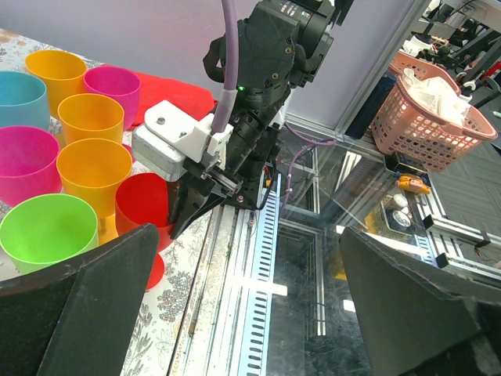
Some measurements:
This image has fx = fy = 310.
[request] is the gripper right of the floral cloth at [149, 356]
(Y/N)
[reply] Y
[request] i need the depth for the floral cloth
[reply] Approx. 393 millimeters
